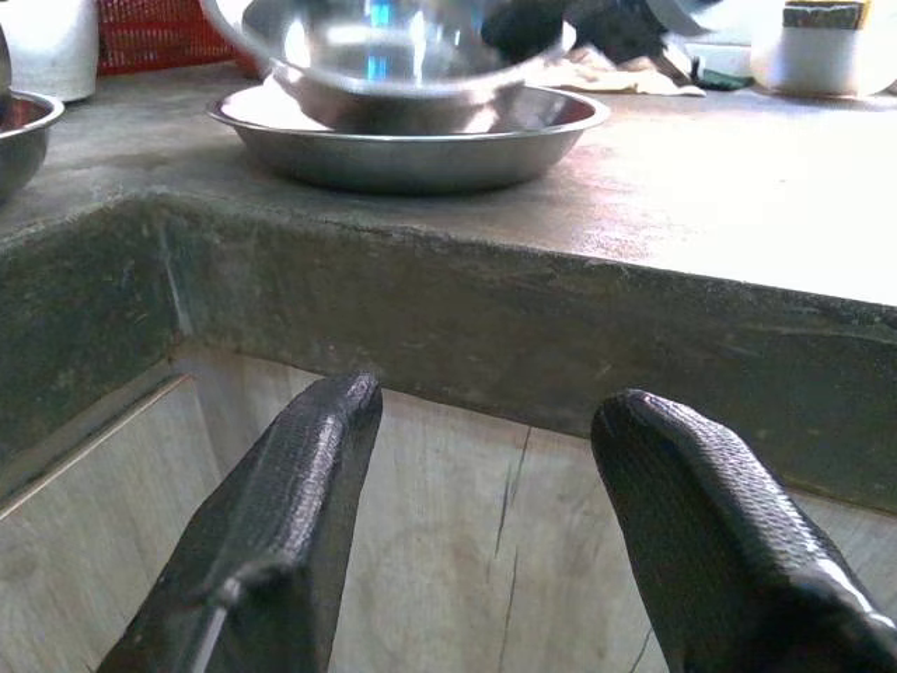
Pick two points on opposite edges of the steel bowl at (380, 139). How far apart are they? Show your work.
Real size ≈ 14.3 cm
Opposite edges: (242, 139), (576, 141)
Size in pixels = √((576 - 242)² + (141 - 139)²) = 334 px
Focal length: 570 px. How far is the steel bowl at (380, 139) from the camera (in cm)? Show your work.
Distance from the camera = focal length × real size / size in pixels = 570 × 14.3 / 334 = 24.4 cm
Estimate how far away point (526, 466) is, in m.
0.270
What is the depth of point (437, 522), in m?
0.318
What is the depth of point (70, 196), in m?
0.227
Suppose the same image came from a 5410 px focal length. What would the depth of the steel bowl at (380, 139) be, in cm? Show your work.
Distance from the camera = focal length × real size / size in pixels = 5410 × 14.3 / 334 = 231.6 cm
